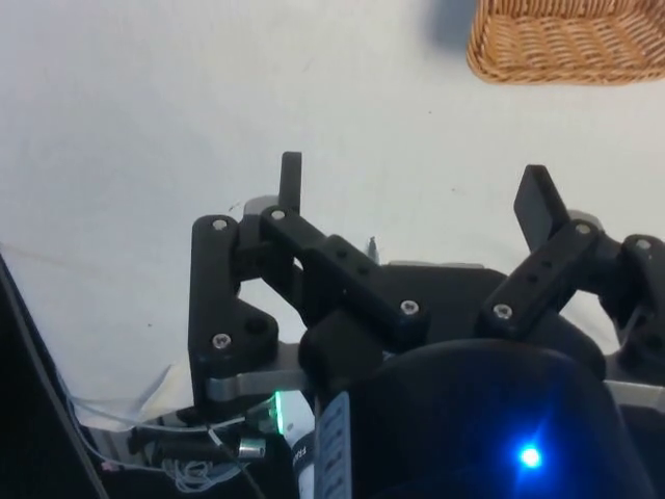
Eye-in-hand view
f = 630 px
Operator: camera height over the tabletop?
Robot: 47.3 cm
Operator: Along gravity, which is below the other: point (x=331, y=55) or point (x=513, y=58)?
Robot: point (x=331, y=55)
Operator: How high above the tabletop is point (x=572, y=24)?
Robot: 1.9 cm
